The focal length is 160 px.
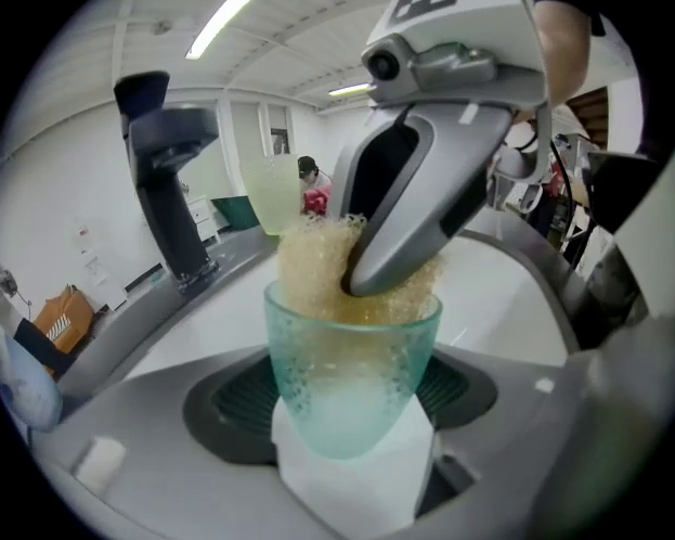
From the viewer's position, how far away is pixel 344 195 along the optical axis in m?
0.086

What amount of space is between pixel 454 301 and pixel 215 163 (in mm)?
3794

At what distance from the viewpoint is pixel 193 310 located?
125 millimetres

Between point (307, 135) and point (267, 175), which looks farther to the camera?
point (307, 135)

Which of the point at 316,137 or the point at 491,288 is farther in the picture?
the point at 316,137

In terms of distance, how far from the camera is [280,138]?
3273 millimetres

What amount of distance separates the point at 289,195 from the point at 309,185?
1623 millimetres

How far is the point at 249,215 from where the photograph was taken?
258.1cm

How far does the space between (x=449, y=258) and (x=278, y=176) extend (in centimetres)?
22.9

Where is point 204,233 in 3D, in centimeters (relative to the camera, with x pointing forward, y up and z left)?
(216.1, 55.9, 211.1)

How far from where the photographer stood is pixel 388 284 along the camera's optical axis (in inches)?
2.90

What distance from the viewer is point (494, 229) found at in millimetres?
215

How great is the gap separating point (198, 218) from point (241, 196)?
0.752 m

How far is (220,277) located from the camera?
0.151 meters

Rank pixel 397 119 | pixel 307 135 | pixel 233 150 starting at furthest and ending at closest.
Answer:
pixel 307 135 → pixel 233 150 → pixel 397 119

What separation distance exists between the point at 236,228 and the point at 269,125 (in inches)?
98.06

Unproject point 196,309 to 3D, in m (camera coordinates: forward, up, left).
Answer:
(0.128, -0.039, 0.135)

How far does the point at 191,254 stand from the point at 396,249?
0.617ft

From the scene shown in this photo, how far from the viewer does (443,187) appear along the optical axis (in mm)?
46

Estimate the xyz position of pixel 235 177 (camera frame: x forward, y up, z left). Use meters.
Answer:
(2.673, 1.807, 2.018)

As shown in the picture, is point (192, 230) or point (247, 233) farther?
point (247, 233)

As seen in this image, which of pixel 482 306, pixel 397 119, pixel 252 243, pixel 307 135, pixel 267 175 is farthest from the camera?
pixel 307 135

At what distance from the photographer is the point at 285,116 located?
10.133 feet
